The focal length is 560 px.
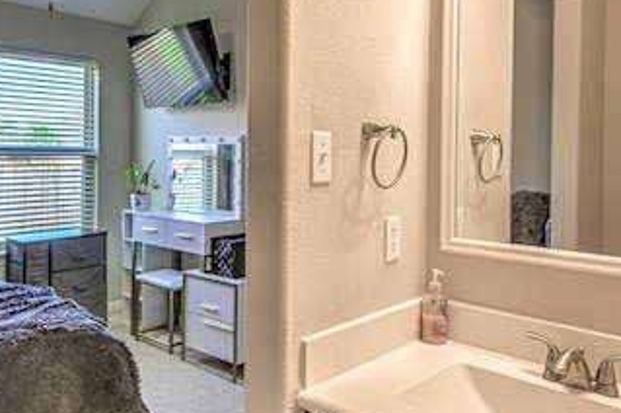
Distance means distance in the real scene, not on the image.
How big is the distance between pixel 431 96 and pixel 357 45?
386 mm

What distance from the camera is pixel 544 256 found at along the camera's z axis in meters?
1.54

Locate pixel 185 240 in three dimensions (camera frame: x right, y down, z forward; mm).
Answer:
(-863, 221, 3808)

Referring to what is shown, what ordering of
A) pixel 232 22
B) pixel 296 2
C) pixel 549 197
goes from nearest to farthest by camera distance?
pixel 296 2, pixel 549 197, pixel 232 22

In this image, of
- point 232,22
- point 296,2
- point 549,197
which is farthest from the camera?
point 232,22

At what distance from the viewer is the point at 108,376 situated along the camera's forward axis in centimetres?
231

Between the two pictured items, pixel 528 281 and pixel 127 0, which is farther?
pixel 127 0

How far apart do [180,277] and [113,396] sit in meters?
1.80

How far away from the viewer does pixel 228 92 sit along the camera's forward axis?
399 centimetres

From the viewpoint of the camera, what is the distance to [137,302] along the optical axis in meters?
4.31

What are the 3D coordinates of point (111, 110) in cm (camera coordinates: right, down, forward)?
(-172, -84, 463)

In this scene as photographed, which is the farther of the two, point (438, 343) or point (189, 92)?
point (189, 92)

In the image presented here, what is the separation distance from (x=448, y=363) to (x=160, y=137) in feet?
11.8

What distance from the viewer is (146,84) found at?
14.8ft

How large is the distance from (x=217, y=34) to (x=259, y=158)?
307 centimetres

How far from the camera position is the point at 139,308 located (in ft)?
14.2

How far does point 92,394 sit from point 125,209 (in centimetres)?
268

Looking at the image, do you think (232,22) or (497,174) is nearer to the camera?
(497,174)

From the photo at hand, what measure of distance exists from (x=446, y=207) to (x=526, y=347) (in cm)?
41

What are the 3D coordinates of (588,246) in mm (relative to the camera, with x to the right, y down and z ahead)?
(694, 92, 1487)

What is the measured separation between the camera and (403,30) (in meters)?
1.54

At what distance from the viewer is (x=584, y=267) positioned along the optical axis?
1467mm

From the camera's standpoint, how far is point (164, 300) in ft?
14.8
